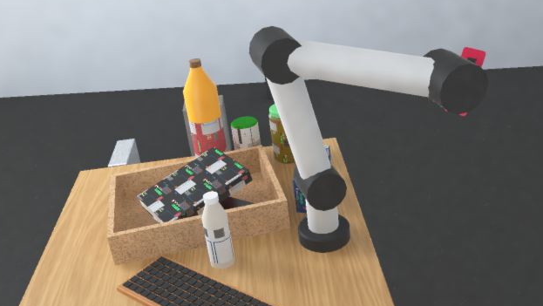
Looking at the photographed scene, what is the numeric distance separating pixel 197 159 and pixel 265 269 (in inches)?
15.27

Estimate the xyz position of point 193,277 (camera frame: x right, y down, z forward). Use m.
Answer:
(-0.161, 0.256, 1.273)

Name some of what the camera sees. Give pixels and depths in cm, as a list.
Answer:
- bottle (217,233): 127.0 cm
- book (192,187): 146.7 cm
- can (245,132): 168.8 cm

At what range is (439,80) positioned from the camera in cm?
101.3

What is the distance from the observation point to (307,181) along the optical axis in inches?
49.65

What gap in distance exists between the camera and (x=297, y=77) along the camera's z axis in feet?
3.748

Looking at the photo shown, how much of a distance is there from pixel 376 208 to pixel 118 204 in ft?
5.427

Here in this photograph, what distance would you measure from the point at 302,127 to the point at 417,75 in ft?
0.838

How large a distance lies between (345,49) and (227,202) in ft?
1.895

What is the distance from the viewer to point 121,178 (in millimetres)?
1594

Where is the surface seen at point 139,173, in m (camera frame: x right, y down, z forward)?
(-0.341, 0.052, 1.597)

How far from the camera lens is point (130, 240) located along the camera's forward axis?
4.419 feet

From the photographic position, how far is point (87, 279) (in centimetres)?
133.2

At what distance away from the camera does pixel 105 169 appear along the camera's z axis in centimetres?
179.8

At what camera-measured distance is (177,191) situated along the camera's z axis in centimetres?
146.9
